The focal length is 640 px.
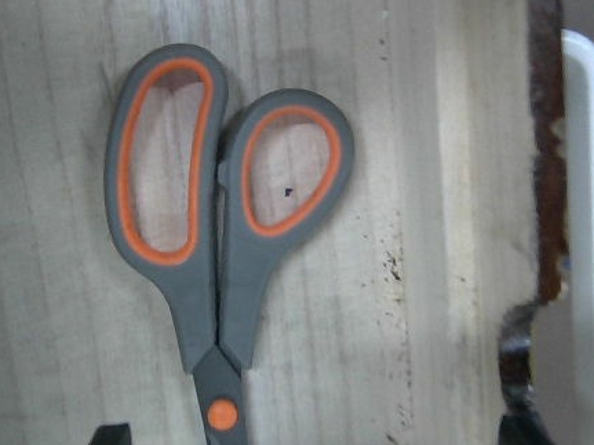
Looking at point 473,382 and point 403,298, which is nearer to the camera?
point 473,382

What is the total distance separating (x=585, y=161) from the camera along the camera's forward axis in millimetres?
193

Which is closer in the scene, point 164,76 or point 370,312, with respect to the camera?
point 164,76

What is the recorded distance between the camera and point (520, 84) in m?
0.152

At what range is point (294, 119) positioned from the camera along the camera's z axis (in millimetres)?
211

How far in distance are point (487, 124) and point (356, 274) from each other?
0.075 meters

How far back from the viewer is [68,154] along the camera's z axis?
7.92 inches

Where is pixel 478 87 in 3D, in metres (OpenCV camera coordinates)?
(0.047, -0.035, 0.169)

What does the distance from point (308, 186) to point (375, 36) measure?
0.054 metres

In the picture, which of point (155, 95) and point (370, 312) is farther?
point (370, 312)

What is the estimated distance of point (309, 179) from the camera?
0.216 m

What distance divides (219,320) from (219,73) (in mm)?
80

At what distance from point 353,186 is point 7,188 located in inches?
4.44

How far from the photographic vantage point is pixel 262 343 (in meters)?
0.221

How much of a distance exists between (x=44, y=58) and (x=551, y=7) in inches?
5.67

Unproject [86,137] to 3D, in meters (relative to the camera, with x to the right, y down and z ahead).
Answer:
(-0.067, -0.027, 0.201)

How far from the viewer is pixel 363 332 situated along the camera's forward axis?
226 mm

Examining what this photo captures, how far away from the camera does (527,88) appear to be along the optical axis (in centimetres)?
15.0

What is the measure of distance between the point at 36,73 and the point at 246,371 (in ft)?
0.392

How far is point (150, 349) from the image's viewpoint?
215 mm

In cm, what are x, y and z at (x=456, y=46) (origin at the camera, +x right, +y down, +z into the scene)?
(4.3, -4.8, 17.5)
